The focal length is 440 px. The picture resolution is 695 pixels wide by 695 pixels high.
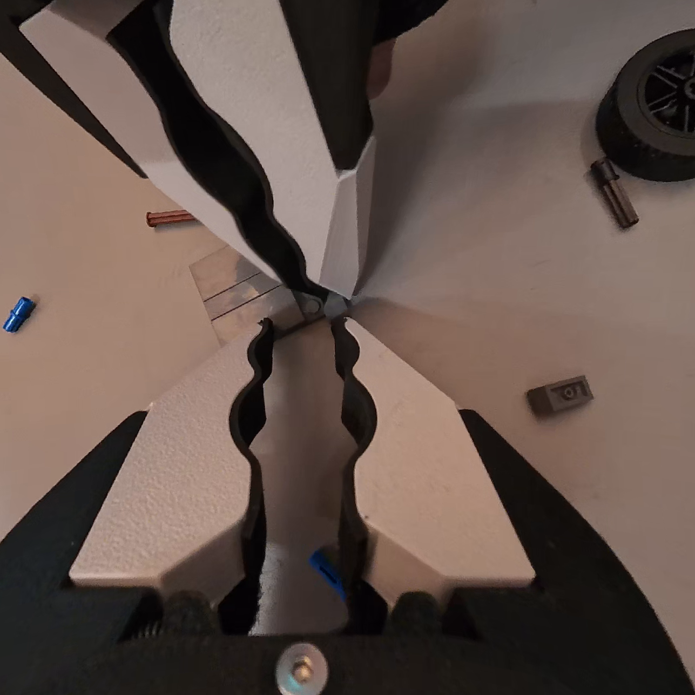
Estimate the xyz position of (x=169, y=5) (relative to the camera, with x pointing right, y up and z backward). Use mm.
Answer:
(-31, 57, -74)

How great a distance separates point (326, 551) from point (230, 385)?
7.6cm

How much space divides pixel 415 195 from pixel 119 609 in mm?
152

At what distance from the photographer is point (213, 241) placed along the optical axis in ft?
0.554

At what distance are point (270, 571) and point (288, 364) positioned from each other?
72 mm

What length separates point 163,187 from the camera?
117mm

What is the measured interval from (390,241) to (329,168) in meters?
0.072

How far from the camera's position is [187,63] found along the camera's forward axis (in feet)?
0.265

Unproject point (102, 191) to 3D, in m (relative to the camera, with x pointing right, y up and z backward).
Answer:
(-0.105, 0.066, -0.179)

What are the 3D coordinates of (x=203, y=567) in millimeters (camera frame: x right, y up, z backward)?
(-22, -34, -62)

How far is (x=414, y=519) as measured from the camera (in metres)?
0.071

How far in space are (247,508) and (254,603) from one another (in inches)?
3.71

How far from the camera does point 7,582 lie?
0.183 ft

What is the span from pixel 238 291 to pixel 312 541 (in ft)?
0.309

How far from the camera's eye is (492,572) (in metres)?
0.064

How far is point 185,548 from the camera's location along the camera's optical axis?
0.063m

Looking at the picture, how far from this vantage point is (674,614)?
0.130 m

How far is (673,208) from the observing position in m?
0.153
